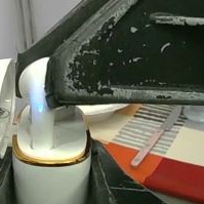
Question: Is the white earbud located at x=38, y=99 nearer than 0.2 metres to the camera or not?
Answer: Yes.

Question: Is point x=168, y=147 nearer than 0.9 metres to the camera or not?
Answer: Yes.

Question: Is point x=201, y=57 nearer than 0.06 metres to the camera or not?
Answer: No.

